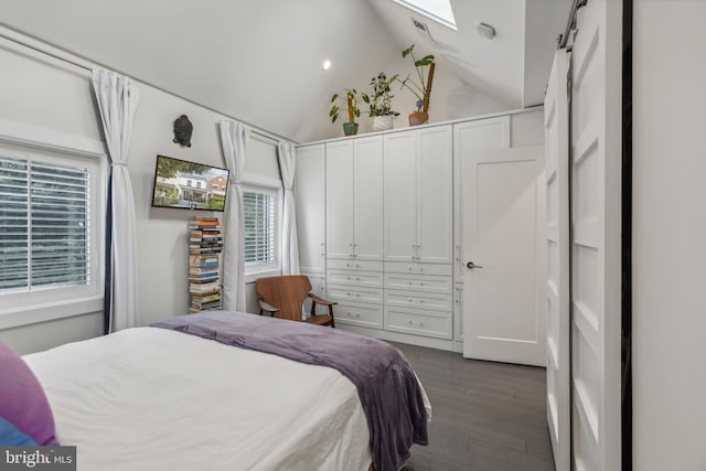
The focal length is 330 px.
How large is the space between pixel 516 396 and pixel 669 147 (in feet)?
9.01

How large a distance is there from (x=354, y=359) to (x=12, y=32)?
10.1ft

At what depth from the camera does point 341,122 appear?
5062 millimetres

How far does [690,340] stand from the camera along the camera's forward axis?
54cm

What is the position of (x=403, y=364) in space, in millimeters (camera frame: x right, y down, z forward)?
(295, 759, 1949)

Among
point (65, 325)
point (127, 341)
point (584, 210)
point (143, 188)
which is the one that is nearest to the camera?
point (584, 210)

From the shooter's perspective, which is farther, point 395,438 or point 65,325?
point 65,325

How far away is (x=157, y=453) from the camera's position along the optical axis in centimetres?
104

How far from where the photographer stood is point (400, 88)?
475 centimetres

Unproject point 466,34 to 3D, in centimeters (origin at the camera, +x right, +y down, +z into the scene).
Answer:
(93, -166, 274)

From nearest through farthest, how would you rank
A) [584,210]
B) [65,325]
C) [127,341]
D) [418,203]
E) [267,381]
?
[584,210]
[267,381]
[127,341]
[65,325]
[418,203]

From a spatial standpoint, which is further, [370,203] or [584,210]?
[370,203]

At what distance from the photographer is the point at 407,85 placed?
474 cm

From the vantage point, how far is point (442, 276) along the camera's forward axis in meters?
3.89

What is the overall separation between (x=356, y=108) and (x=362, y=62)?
0.61 meters

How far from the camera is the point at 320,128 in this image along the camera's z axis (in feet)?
16.3

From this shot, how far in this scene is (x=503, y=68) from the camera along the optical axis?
2965 mm

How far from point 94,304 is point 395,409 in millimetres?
2500

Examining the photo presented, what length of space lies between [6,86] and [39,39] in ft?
1.46

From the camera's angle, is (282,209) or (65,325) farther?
(282,209)

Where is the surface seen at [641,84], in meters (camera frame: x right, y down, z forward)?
(0.63, -0.33, 0.73)

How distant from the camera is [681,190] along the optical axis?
57cm

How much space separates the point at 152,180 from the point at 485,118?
137 inches
